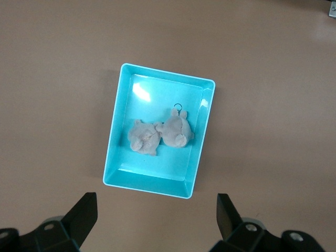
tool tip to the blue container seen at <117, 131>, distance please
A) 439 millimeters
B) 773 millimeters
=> A)
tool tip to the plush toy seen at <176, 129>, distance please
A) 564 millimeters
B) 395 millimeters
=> B)
